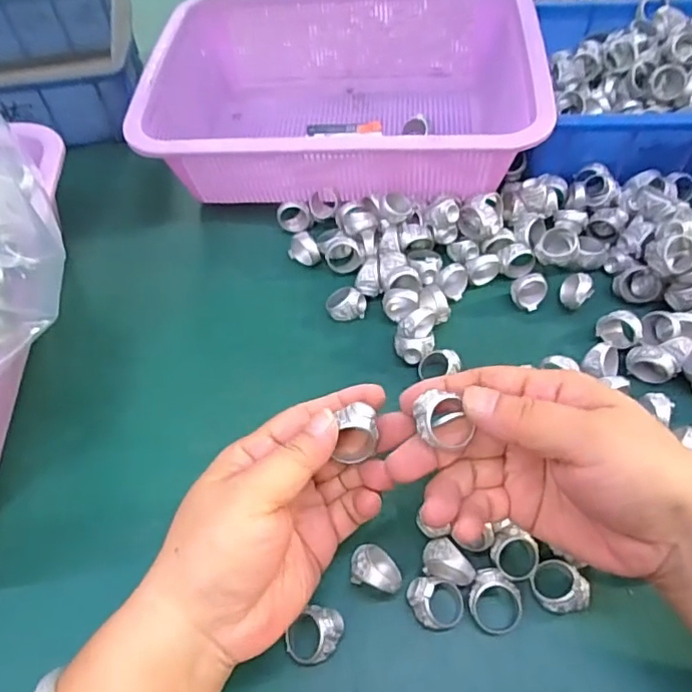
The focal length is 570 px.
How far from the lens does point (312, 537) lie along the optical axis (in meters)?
0.266

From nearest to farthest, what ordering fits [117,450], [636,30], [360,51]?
[117,450], [636,30], [360,51]

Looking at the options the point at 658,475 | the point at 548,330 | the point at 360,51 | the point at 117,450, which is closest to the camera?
the point at 658,475

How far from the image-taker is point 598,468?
0.722ft

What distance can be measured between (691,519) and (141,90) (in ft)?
1.438

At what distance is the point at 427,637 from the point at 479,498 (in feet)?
0.269

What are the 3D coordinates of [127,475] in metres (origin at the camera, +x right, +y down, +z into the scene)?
(-0.131, 0.078, 0.344)

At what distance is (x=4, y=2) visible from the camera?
1.822 ft

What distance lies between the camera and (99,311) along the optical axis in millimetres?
422

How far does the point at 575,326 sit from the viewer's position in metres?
0.392

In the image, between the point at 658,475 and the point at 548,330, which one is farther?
the point at 548,330

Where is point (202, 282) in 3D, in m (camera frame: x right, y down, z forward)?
(-0.110, -0.049, 0.438)

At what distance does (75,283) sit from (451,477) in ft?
1.072

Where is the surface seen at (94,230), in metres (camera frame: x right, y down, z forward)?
(-0.203, -0.094, 0.465)

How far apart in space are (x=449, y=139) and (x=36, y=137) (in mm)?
283

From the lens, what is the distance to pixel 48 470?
0.347 meters

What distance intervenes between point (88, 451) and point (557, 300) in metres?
0.326

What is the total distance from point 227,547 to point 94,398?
0.201 m

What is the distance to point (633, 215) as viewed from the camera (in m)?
0.415

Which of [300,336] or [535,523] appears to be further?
[300,336]

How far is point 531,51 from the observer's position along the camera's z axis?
428mm

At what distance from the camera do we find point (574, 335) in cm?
38.9

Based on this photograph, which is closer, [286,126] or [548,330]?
[548,330]
